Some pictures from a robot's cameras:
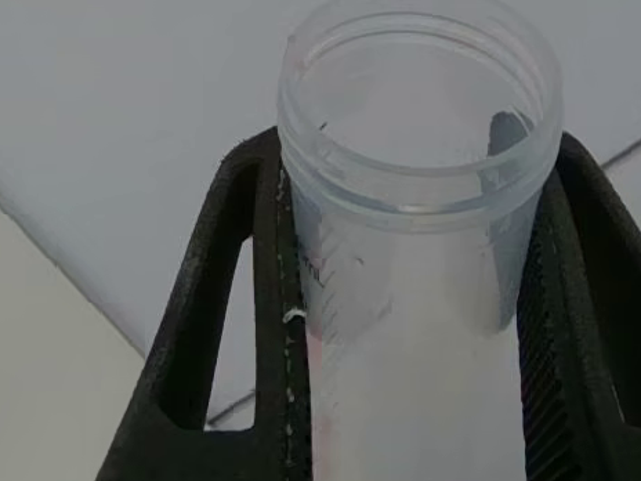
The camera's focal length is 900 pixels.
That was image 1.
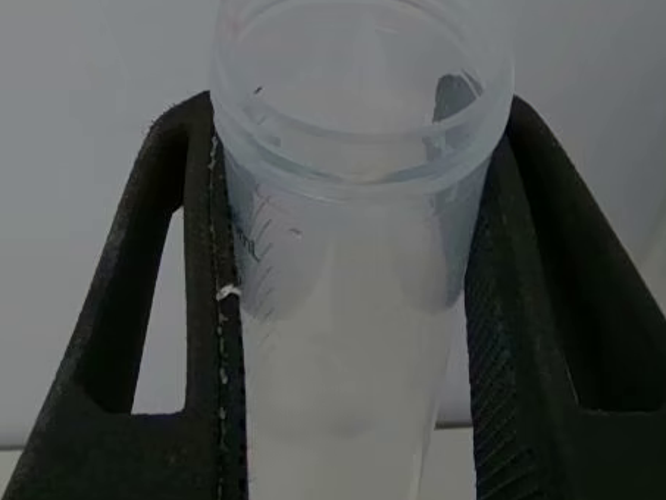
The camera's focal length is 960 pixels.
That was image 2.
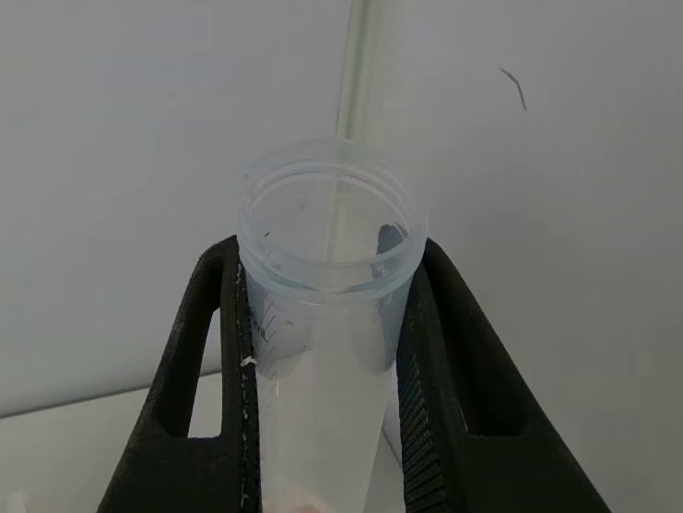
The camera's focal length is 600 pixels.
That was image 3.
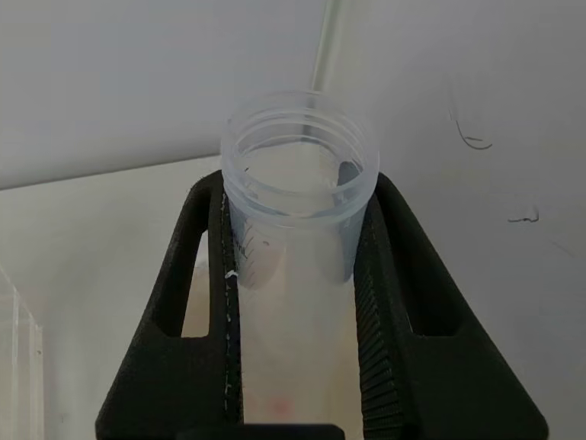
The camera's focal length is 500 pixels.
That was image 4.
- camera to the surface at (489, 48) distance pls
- 18.9 centimetres
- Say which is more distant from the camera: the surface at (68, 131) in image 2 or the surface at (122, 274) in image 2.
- The surface at (68, 131) in image 2
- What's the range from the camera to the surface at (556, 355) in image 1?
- 12.5 centimetres
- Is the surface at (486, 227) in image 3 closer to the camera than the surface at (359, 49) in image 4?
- Yes
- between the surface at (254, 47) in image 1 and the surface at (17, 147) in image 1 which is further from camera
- The surface at (17, 147) in image 1
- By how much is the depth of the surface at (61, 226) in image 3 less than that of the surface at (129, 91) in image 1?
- 11.2 centimetres
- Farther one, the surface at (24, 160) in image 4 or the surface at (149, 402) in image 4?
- The surface at (24, 160) in image 4
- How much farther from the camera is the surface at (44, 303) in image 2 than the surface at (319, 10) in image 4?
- 13.0 centimetres
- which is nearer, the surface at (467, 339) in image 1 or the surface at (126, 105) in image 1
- The surface at (467, 339) in image 1
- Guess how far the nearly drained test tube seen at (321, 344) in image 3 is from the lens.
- 14.6 centimetres
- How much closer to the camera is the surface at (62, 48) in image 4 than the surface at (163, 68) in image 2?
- 10.1 centimetres
